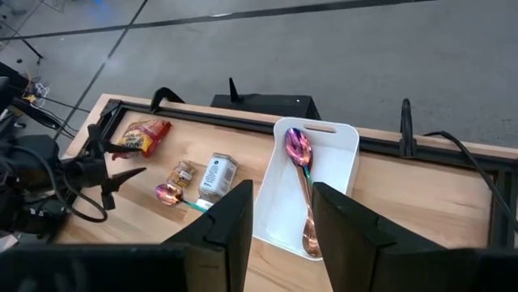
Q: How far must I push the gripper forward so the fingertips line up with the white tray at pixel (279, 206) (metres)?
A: 0.298
